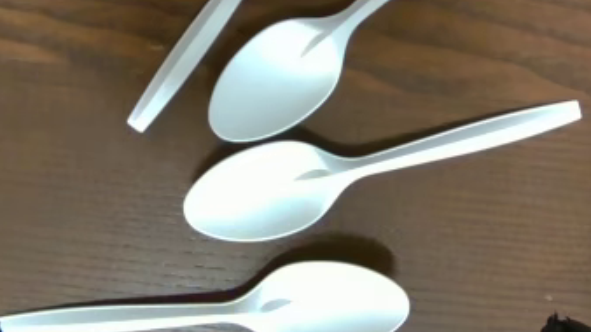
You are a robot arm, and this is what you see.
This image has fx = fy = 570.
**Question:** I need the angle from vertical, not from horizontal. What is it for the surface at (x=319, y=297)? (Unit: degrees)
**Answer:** 80°

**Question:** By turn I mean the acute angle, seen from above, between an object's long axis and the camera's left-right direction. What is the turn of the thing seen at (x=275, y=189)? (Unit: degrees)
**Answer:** 14°

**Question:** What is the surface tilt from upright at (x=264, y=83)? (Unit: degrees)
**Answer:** 82°

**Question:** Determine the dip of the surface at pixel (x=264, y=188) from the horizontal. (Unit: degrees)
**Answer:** 6°

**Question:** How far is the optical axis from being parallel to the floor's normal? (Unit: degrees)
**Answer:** 5°

